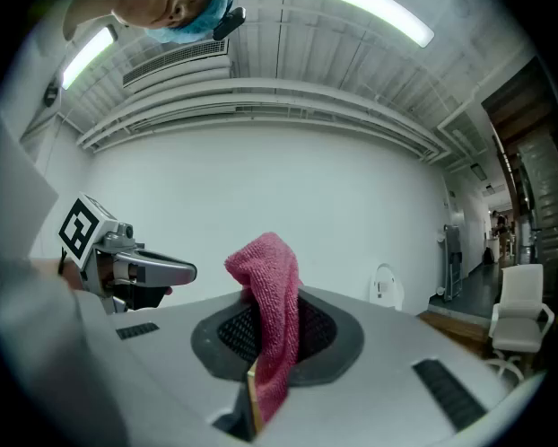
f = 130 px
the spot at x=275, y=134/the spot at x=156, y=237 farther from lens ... The spot at x=275, y=134
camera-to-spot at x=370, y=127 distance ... 1289 millimetres
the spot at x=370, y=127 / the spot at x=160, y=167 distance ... 2590 millimetres
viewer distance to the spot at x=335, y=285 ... 1143 millimetres
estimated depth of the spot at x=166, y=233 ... 1079 millimetres
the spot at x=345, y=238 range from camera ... 1216 millimetres
